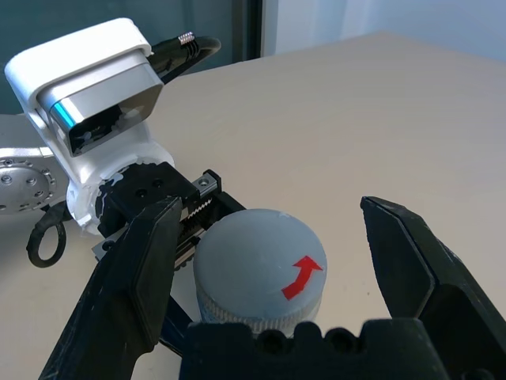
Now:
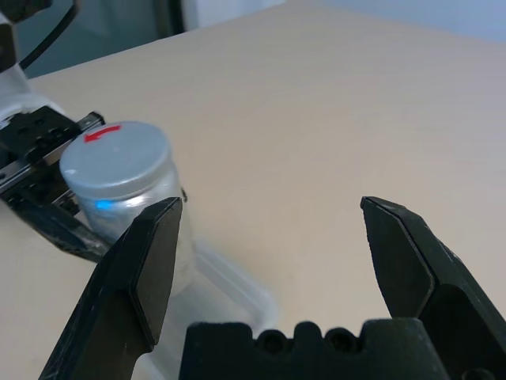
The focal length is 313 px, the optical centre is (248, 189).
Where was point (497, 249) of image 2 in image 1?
out of view
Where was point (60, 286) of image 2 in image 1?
hidden
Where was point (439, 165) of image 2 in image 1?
out of view
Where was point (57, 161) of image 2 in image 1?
hidden
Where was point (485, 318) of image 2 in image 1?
on the gripper
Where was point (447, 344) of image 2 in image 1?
on the gripper
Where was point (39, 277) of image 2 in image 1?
hidden
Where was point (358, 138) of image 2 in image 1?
[456, 198]
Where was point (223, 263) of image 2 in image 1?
hidden
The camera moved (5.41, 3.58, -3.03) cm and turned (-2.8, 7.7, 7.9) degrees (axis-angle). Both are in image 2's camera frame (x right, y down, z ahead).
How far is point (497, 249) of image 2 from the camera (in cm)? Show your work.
Match in image 1: out of view, so can't triangulate
Estimated depth ≈ 34.3 cm
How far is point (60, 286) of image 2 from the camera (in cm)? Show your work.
Match in image 1: hidden, so can't triangulate
Estimated depth ≈ 31.0 cm
